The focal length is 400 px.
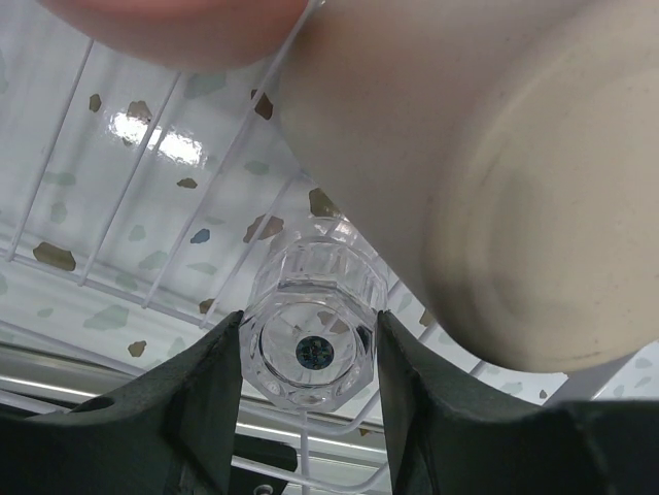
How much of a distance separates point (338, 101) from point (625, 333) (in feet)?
0.233

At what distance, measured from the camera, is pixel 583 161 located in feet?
0.165

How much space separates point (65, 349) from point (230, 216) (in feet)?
0.390

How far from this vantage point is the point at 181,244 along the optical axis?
0.664ft

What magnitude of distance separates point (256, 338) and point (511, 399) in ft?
0.268

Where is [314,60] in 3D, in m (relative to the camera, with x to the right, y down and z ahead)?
(-0.006, -0.055, 0.115)

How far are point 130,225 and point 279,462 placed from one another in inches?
7.42

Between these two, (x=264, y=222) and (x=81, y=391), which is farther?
(x=81, y=391)

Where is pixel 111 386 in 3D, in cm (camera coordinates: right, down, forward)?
(-13.0, 7.8, 23.1)

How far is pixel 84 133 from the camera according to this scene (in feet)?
0.570

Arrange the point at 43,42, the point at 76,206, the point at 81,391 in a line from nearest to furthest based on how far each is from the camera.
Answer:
the point at 43,42
the point at 76,206
the point at 81,391

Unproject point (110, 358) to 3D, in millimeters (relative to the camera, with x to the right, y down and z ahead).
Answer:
(-126, 60, 223)

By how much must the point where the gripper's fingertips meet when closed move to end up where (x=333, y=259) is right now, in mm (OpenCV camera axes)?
(7, -21, 4)

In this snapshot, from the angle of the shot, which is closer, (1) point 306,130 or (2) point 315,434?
(1) point 306,130

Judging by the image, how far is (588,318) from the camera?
0.062 metres

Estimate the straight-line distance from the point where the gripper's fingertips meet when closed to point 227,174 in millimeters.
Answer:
87

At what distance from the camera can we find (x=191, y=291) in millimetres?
214

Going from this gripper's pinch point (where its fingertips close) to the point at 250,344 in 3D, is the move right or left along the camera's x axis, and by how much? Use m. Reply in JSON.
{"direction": "left", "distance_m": 0.020}

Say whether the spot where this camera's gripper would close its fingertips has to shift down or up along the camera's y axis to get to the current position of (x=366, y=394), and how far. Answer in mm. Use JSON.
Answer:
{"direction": "down", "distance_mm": 71}

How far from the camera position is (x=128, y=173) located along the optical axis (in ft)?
0.604

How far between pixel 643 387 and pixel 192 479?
36.2 cm

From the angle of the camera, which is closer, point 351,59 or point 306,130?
point 351,59

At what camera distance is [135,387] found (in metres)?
0.084

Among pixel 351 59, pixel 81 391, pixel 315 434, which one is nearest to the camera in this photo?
pixel 351 59

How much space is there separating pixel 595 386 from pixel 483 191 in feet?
0.357

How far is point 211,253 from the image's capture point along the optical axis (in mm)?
207

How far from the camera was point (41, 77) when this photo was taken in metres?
0.163
